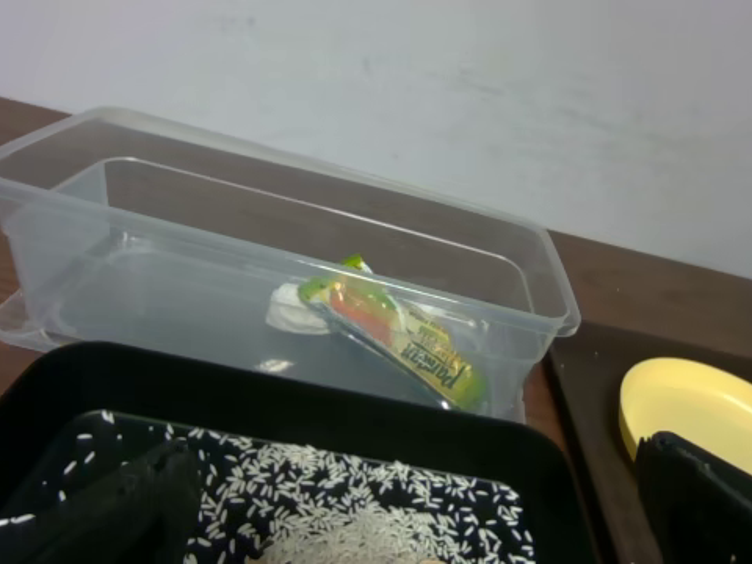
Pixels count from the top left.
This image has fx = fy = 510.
Q1. Relative to my gripper, is the plate seen at column 683, row 398 on the left or the right?
A1. right

Q2. I need the approach-axis distance from the fingertips to the plate seen at column 683, row 398. I need it in millimetres.
A2. approximately 252 mm

